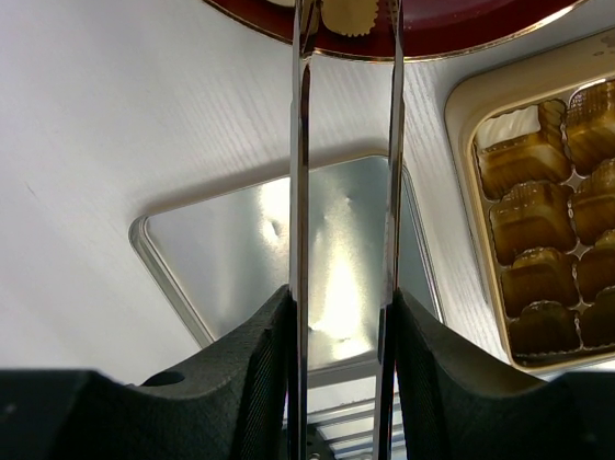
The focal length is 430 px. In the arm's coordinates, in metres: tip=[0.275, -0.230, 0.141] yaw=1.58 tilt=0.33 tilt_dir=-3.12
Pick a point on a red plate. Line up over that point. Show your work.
Red plate: pixel (454, 14)
Spot straight below the gripper: (344, 162)
Gap right in the image ≈ 0.055 m
Gap up in the image ≈ 0.080 m
Image right, in the arm's axes = (cos(yaw), sin(yaw)) = (cos(1.58), sin(1.58)) = (-0.009, 1.000)
Image up, in the arm's axes = (-sin(yaw), cos(yaw)) = (-1.000, -0.009)
Move = gap right × image right + gap up × image up = 0.055 × (-0.009, 1.000) + 0.080 × (-1.000, -0.009) = (-0.080, 0.054) m
Goal = tip + move = (0.275, -0.230) + (-0.080, 0.054) = (0.195, -0.176) m
Distance to move = √((-0.080)² + 0.054²) = 0.097 m
Lined up before the move (within 0.02 m)? 0.097 ≥ 0.02, so no
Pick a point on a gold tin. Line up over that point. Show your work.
Gold tin: pixel (576, 140)
Spot straight below the gripper: (344, 162)
Gap right in the image ≈ 0.119 m
Gap up in the image ≈ 0.024 m
Image right, in the arm's axes = (cos(yaw), sin(yaw)) = (cos(1.58), sin(1.58)) = (-0.009, 1.000)
Image up, in the arm's axes = (-sin(yaw), cos(yaw)) = (-1.000, -0.009)
Move = gap right × image right + gap up × image up = 0.119 × (-0.009, 1.000) + 0.024 × (-1.000, -0.009) = (-0.025, 0.119) m
Goal = tip + move = (0.275, -0.230) + (-0.025, 0.119) = (0.250, -0.111) m
Distance to move = √((-0.025)² + 0.119²) = 0.122 m
Lined up before the move (within 0.02 m)? 0.122 ≥ 0.02, so no
